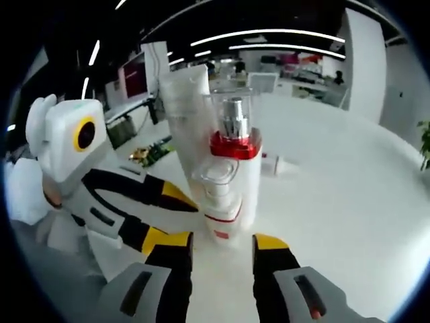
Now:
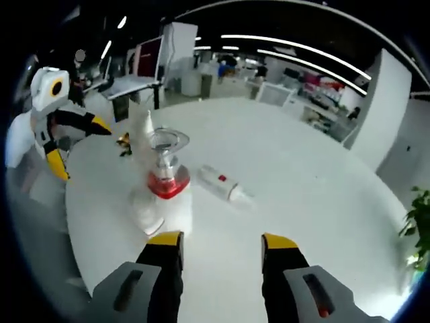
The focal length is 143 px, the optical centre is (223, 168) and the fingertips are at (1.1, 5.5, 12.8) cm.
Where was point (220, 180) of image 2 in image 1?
[263, 158]
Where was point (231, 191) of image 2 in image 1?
[276, 165]
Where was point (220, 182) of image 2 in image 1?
[264, 159]
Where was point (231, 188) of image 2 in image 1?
[275, 162]
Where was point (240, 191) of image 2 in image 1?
[283, 162]
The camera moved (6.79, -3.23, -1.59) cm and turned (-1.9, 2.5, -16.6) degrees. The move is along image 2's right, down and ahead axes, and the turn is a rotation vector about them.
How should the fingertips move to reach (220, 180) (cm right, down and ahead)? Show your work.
In image 1: (263, 158)
Lens distortion: small
With the camera's turn undone = (263, 158) rotated by (1.9, -2.5, 16.6) degrees = (258, 164)
Disparity in x = 258 − 220 = 38 px
Pixels from centre = 258 − 223 = 35 px
Depth = (focal length × move right − pixels from centre × move ahead) ÷ disparity = (143 × 6.79 − 35 × (-1.59)) ÷ 38 = (970.97 − (-55.65)) ÷ 38 = 1026.62 ÷ 38 = 27.0 cm
Right of the camera ≈ -0.7 cm
Down from the camera ≈ 2.4 cm
From the fingertips = (right, down, depth) − fingertips = (-0.7, 2.4, 27.0) − (1.1, 5.5, 12.8) = (-1.8, -3.1, 14.2) cm
Between the fingers? no
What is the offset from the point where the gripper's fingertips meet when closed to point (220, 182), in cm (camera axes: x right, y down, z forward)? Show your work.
In image 1: (264, 159)
Lens distortion: small
With the camera's turn undone = (264, 159) rotated by (1.9, -2.5, 16.6) degrees = (259, 166)
Disparity in x = 259 − 220 = 39 px
Pixels from centre = 259 − 223 = 36 px
Depth = (focal length × move right − pixels from centre × move ahead) ÷ disparity = (143 × 6.79 − 36 × (-1.59)) ÷ 39 = (970.97 − (-57.24)) ÷ 39 = 1028.21 ÷ 39 = 26.4 cm
Right of the camera ≈ -0.7 cm
Down from the camera ≈ 2.7 cm
From the fingertips = (right, down, depth) − fingertips = (-0.7, 2.7, 26.4) − (1.1, 5.5, 12.8) = (-1.8, -2.8, 13.6) cm
Between the fingers? no
